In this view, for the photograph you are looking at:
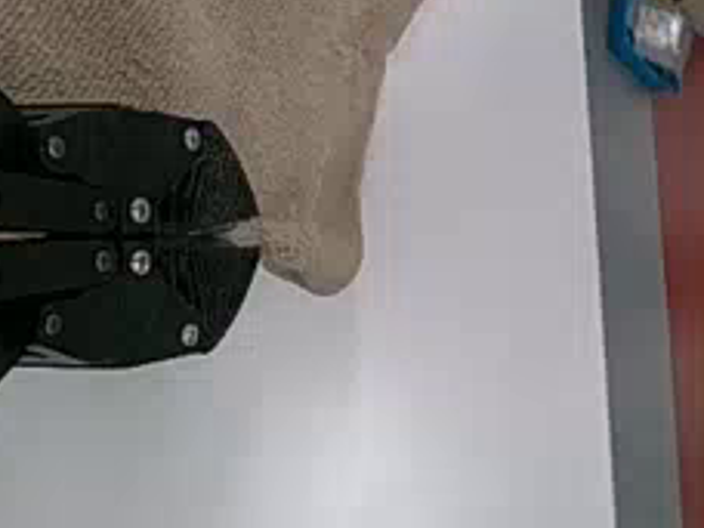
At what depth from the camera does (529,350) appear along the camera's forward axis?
327 millimetres

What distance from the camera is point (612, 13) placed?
1858 millimetres

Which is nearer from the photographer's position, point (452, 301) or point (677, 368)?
point (452, 301)

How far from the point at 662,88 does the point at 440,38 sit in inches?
74.85

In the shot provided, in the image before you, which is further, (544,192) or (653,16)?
(653,16)

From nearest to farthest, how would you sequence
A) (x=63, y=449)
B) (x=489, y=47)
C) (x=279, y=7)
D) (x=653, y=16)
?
(x=63, y=449) < (x=279, y=7) < (x=489, y=47) < (x=653, y=16)

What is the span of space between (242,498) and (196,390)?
0.04m

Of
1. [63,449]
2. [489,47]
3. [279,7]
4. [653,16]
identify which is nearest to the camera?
[63,449]

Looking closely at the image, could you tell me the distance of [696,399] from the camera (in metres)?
2.09

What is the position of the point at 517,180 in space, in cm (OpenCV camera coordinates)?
(8.4, -4.3, 33.3)

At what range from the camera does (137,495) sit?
22.7cm

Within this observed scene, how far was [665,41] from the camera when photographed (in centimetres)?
179.7

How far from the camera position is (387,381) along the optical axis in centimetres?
28.1

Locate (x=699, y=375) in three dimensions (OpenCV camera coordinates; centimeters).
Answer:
(117.4, 38.4, 212.0)

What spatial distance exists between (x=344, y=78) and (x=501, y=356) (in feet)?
0.48

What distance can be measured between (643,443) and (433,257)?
1.88m

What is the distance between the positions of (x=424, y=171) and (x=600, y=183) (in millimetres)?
1706

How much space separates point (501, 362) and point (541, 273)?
54 mm

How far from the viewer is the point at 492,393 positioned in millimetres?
312

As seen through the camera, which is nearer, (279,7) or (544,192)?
(279,7)

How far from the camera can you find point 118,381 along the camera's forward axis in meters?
0.23

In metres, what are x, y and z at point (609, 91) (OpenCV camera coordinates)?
(0.772, -0.521, 1.896)

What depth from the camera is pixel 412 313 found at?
0.29 metres
